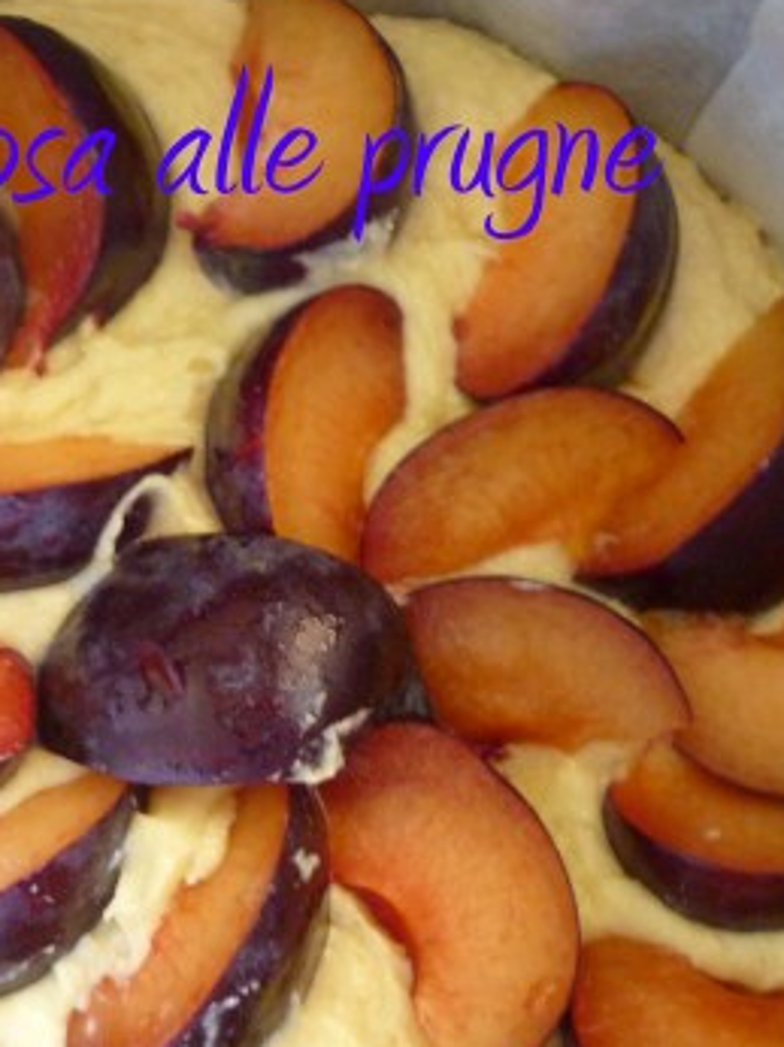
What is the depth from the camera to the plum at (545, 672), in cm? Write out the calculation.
Edge pixels: (414, 660), (675, 674)
True span across the view: about 4.2 cm
Span in the image = sqrt((675 - 414)^2 + (674 - 660)^2) = 261 px
Focal length: about 1570 px
Distance = focal length * true span / span in the image = 1570 * 4.2 / 261 = 25.3 cm
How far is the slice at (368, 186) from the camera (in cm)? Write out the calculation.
Edge pixels: (406, 78), (211, 277)
True span across the view: about 4.8 cm
Span in the image = sqrt((406 - 211)^2 + (277 - 78)^2) = 279 px
Distance = focal length * true span / span in the image = 1570 * 4.8 / 279 = 27.0 cm
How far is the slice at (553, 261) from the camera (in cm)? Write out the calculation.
Edge pixels: (590, 83), (507, 397)
True span across the view: about 5.6 cm
Span in the image = sqrt((590 - 507)^2 + (397 - 83)^2) = 325 px
Distance = focal length * true span / span in the image = 1570 * 5.6 / 325 = 27.1 cm
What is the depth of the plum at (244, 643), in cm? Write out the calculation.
Edge pixels: (38, 664), (407, 664)
True span across the view: about 5.7 cm
Span in the image = 407 - 38 = 369 px
Distance = focal length * true span / span in the image = 1570 * 5.7 / 369 = 24.3 cm
